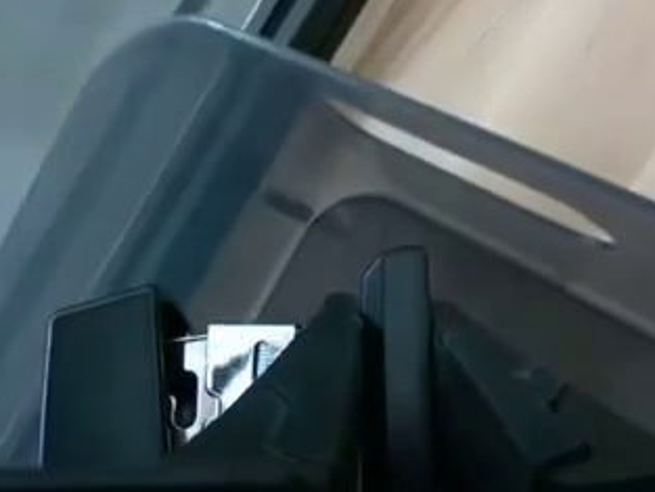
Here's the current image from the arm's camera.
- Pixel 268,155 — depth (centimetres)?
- Depth: 20.4 centimetres.
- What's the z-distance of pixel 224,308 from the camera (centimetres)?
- About 21.0 centimetres from the camera.
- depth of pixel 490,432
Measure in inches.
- I'd estimate 2.8 inches.
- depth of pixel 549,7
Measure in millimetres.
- Roughly 179 millimetres from the viewpoint.
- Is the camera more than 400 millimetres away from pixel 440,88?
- no
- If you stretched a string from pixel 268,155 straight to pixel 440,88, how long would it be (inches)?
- Approximately 2.1 inches.
